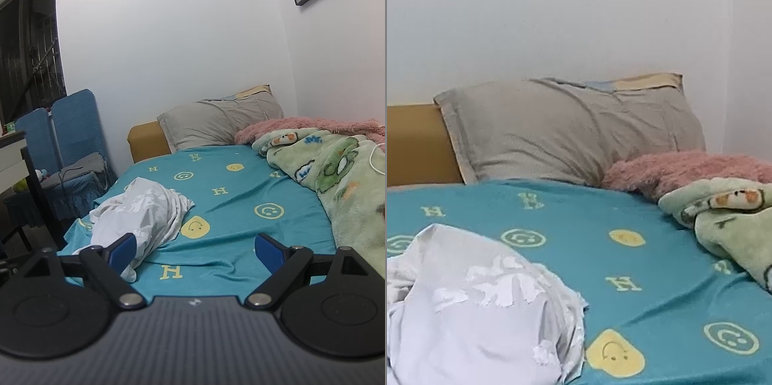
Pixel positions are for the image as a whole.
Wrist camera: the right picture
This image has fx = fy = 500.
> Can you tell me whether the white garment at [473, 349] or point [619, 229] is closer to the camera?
the white garment at [473, 349]
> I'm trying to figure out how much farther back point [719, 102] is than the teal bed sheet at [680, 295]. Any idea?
85.5 centimeters
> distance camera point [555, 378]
37.7 centimeters
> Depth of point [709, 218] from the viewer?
89.1 centimeters
